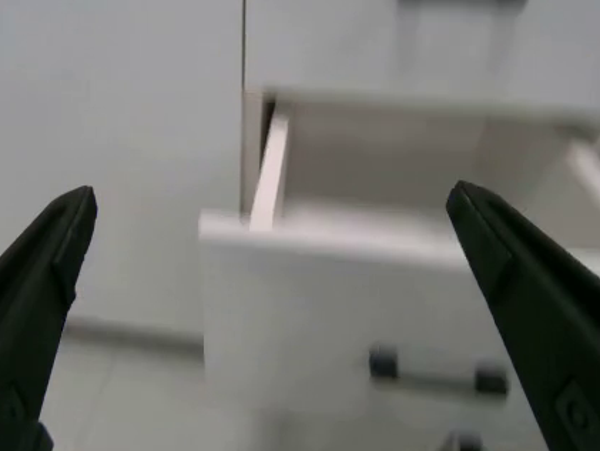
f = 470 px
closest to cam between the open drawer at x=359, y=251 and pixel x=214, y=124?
the open drawer at x=359, y=251
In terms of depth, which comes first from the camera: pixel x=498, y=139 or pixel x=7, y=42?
pixel x=7, y=42
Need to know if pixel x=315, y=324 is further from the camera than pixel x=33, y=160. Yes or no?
no
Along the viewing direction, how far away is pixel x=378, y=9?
43.4cm
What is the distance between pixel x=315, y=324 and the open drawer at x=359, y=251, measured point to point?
7.8cm
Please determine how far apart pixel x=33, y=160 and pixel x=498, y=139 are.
62.6cm
